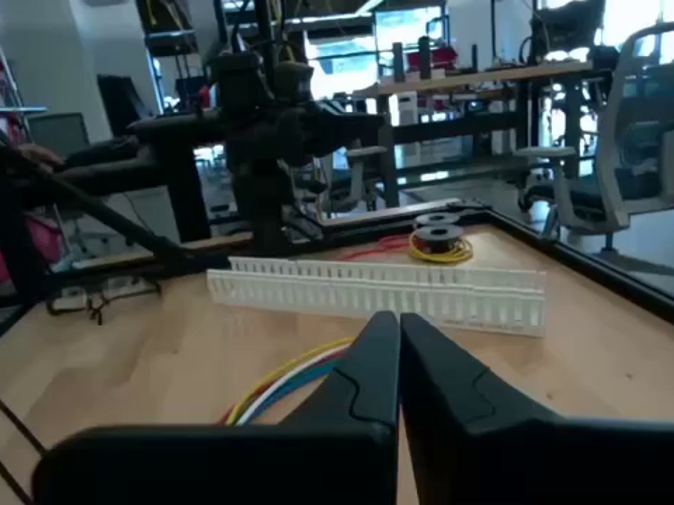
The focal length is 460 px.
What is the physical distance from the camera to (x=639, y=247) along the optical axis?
7.793 ft

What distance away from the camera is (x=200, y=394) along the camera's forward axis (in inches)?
16.10

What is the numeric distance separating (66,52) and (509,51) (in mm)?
3409

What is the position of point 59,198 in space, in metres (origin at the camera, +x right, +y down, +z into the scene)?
(-0.404, -0.079, 0.663)

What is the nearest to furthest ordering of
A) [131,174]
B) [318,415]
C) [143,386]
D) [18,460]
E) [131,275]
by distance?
[318,415], [18,460], [143,386], [131,275], [131,174]

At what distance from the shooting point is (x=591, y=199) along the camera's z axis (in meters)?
1.741

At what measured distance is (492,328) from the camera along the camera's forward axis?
44.3 centimetres

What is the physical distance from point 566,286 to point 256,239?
44.2 cm

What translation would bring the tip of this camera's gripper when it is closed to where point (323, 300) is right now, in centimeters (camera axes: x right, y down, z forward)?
(-2.8, 3.7, 41.2)

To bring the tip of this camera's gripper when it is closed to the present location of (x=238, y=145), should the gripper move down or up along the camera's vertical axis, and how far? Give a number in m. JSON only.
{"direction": "up", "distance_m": 0.158}

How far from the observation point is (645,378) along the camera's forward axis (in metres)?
0.364

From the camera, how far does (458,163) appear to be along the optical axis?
11.059 ft

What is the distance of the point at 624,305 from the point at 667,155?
1373 millimetres

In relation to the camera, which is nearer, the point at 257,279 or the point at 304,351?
the point at 304,351

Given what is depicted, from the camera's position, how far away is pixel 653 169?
1531 millimetres

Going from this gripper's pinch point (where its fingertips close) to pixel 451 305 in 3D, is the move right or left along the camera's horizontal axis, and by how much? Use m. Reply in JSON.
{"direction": "right", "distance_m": 0.102}

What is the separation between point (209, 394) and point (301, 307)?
0.162m

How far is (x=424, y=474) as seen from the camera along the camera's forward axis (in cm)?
7.7

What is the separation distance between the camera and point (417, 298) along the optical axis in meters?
0.468

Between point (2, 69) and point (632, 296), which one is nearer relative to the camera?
point (632, 296)

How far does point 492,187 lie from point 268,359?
11.861 feet

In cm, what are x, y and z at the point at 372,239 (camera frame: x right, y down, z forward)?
(5.9, -2.2, 74.6)

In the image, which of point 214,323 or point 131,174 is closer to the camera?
point 214,323

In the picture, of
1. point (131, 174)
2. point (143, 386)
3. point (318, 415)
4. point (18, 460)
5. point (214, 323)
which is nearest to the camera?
point (318, 415)

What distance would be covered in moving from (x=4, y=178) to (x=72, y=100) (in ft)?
11.830

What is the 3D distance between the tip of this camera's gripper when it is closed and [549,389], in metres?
0.314

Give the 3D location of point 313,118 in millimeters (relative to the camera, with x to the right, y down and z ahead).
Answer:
(-29, -169, 573)
